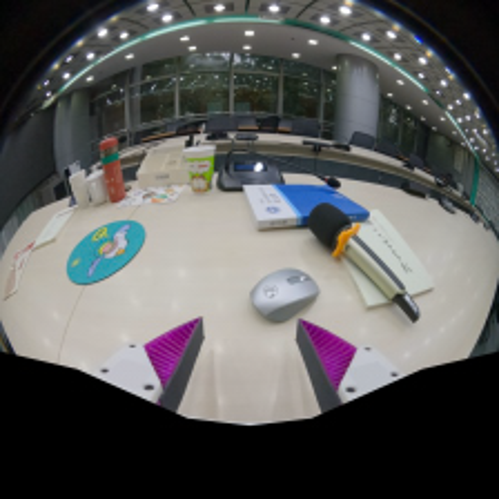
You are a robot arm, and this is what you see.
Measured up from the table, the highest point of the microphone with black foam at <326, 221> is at 70 millimeters.
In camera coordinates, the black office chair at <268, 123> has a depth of 2423 millimeters.
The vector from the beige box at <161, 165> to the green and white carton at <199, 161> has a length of 243 millimeters.
